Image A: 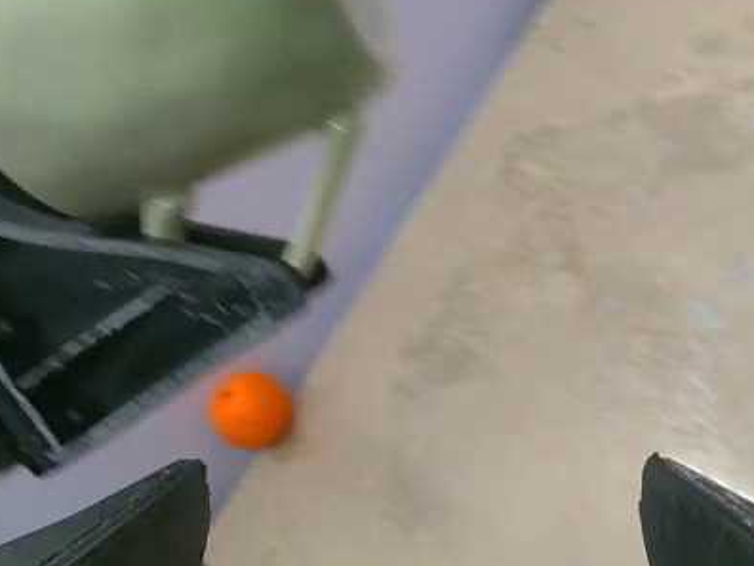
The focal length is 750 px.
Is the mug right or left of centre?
left
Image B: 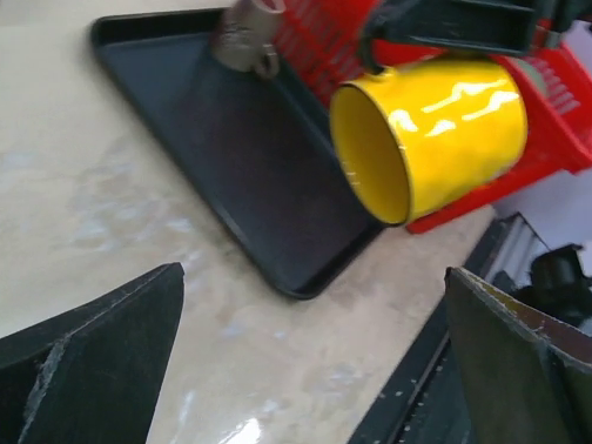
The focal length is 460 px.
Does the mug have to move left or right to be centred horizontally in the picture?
left
